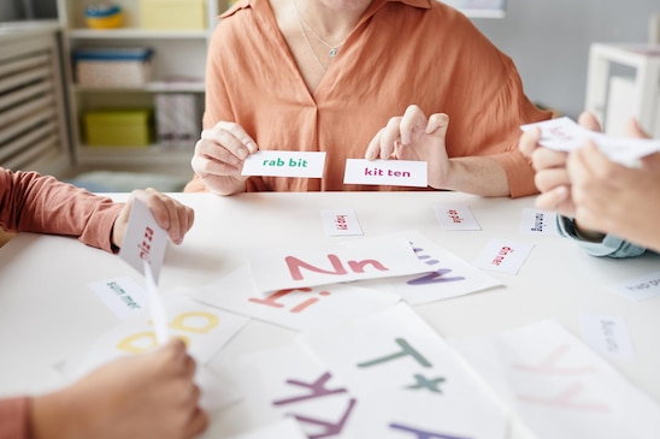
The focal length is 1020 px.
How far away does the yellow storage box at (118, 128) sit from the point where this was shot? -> 362.5 centimetres from the camera.
